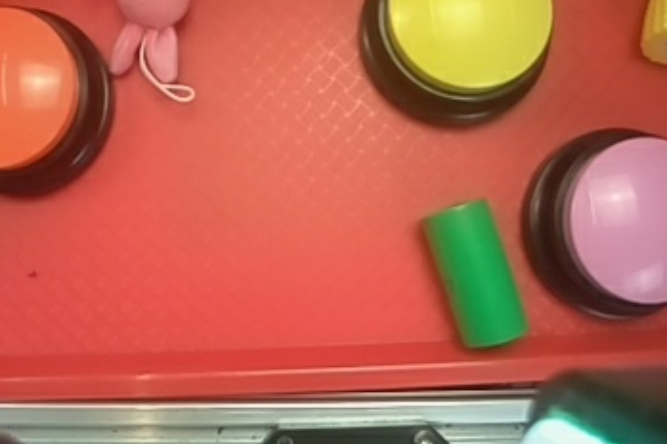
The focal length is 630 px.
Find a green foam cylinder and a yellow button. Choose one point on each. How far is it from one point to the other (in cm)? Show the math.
Green foam cylinder: pixel (476, 276), depth ≈ 27.8 cm
Yellow button: pixel (469, 8), depth ≈ 26.0 cm
Offset in the image plane ≈ 11.3 cm
Depth offset = 27.8 - 26.0 = 1.8 cm
Distance = sqrt(offset in the image plane^2 + depth offset^2) = sqrt(11.3^2 + 1.8^2) = 11.4 cm
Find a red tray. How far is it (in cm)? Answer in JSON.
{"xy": [266, 222], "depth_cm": 29.5}
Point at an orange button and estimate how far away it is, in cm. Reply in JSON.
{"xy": [0, 85], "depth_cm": 26.5}
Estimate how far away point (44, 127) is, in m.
0.27
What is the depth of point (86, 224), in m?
0.29
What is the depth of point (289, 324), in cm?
29.4
